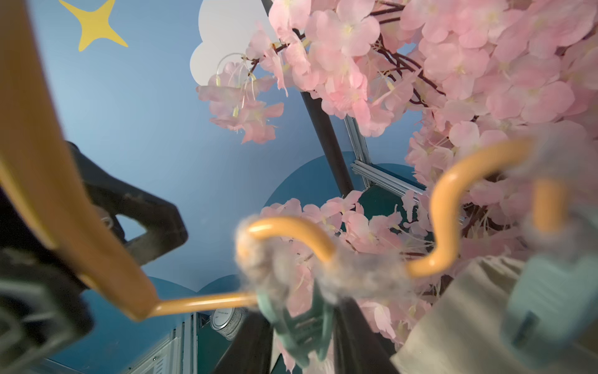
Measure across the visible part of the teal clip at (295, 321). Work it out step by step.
True span ≈ 2.2 cm
Opposite edges: (277, 334), (327, 302)
Apparent span = √((327 - 277)² + (334 - 302)²) = 59 px
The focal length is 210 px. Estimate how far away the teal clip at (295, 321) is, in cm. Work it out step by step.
Depth = focal length · true span / apparent span = 210 · 2.2 / 59 = 7.8 cm
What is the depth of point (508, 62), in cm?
14.5
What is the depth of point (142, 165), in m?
0.52
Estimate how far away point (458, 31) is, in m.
0.14
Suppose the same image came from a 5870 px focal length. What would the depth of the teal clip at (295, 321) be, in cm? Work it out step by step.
Depth = focal length · true span / apparent span = 5870 · 2.2 / 59 = 218.9 cm
